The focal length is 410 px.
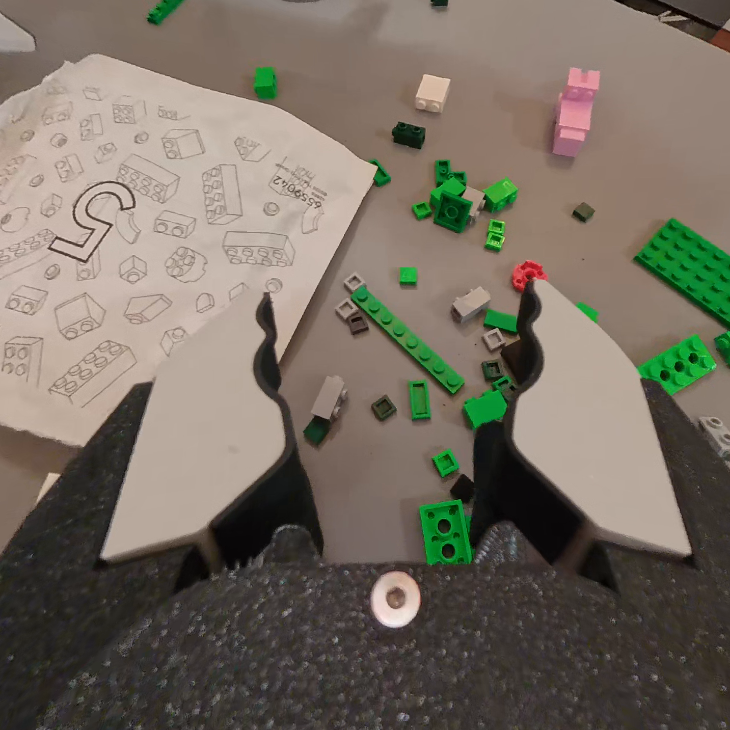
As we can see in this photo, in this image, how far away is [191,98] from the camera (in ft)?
0.647

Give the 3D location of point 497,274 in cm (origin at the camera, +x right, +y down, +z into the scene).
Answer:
(6.5, -4.5, 18.9)

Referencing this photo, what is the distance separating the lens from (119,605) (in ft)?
0.198

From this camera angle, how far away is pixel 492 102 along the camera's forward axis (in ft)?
0.721

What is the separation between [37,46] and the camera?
0.257 meters

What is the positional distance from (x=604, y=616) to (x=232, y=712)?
42 millimetres

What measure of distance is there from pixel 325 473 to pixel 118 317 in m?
0.105

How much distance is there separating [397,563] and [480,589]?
0.115m

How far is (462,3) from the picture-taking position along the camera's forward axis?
246 millimetres

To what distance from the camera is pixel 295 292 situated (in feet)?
0.607

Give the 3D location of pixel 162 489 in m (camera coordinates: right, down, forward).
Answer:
(-0.032, 0.019, 0.073)

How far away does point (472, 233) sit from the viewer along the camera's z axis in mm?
196

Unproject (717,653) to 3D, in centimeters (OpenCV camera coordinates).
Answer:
(4.2, 3.3, 4.9)

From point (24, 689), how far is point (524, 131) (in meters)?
0.265

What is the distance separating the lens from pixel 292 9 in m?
0.255

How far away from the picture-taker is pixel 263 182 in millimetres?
188
